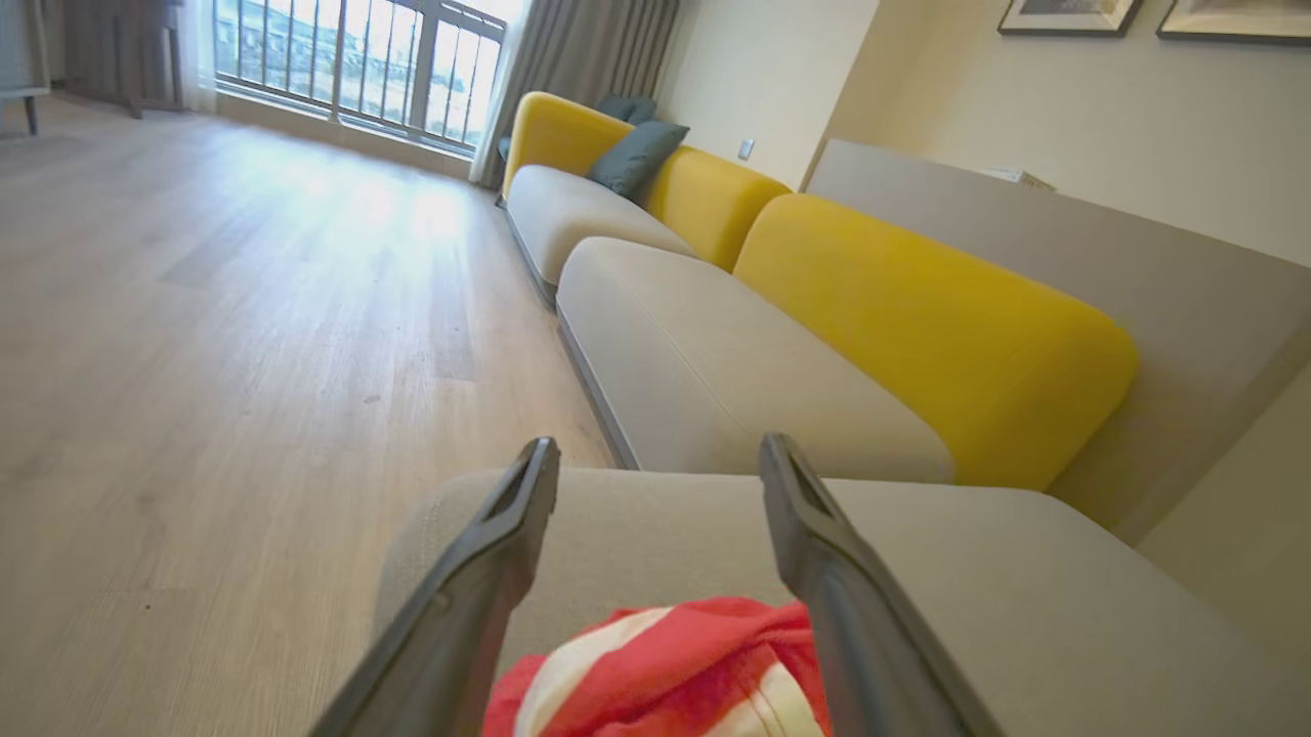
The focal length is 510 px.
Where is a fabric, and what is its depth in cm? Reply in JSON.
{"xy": [717, 375], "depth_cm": 89.0}
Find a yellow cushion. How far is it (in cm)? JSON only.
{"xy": [999, 356], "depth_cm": 100.4}
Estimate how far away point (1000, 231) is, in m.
1.30
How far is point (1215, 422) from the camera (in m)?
0.88
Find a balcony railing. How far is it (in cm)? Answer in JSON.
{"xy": [384, 62], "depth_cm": 314.6}
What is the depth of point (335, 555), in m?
0.76
